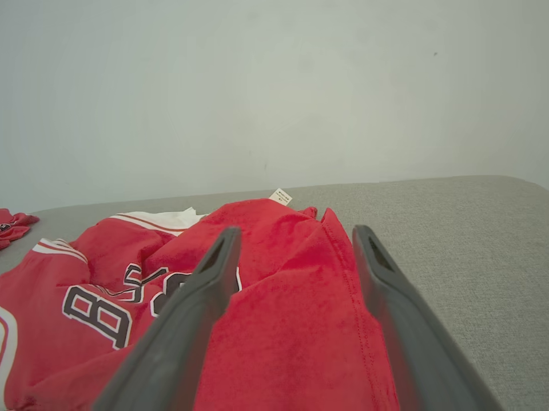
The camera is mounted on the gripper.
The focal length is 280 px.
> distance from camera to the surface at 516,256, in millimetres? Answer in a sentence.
In camera coordinates, the surface at 516,256 has a depth of 248 millimetres.
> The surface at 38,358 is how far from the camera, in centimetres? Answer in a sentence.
Along the camera's viewing axis, the surface at 38,358 is 22.6 centimetres out.
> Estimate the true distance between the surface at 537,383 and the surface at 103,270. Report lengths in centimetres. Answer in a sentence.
The Euclidean distance from the surface at 537,383 to the surface at 103,270 measures 38.3 centimetres.
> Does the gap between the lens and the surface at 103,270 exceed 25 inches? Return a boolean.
False
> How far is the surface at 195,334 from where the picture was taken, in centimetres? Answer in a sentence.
The surface at 195,334 appears at a camera distance of 7.0 centimetres.
